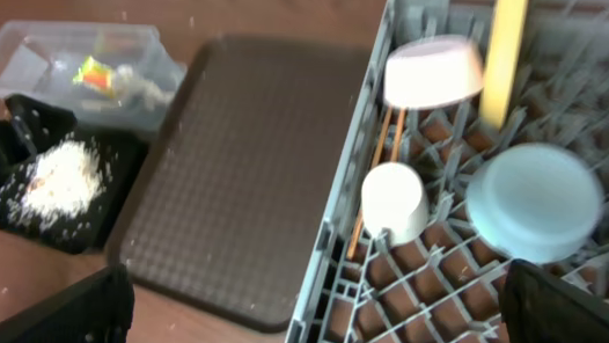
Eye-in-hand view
**Question:** Range to point [603, 187], in millimeters?
**Answer:** roughly 399 millimetres

**Question:** please estimate depth for point [529, 282]
In millimeters, please.
**Answer:** roughly 81 millimetres

**Question:** Could you check if point [272, 112] is closer to the camera than 310 millimetres?
**Answer:** no

**Question:** what depth is point [501, 4] at
In millimeters, please.
**Answer:** roughly 319 millimetres

**Question:** is point [395, 326] nearer to camera compared to point [225, 234]
**Answer:** yes

